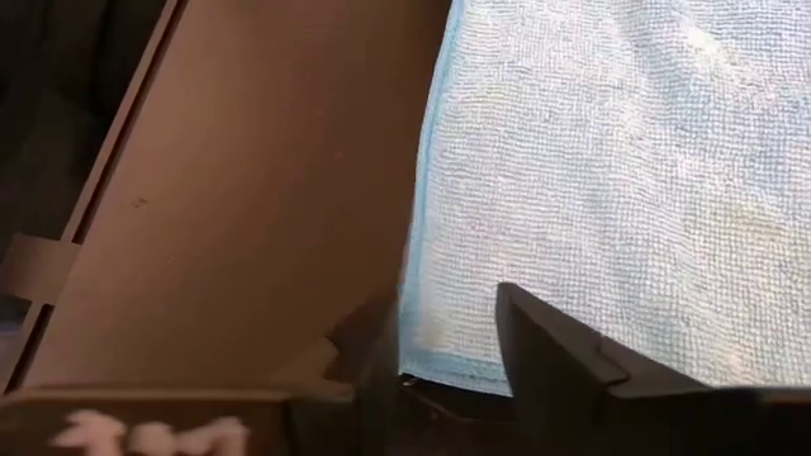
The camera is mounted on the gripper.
Input: What's the camera's distance to the cloth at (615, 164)?
Output: 14.5 centimeters
Input: To point the jaws dead-on at the cloth, how much should they move horizontally and vertically in the tool frame?
Output: 6.4 centimeters to the right, then 2.7 centimeters up
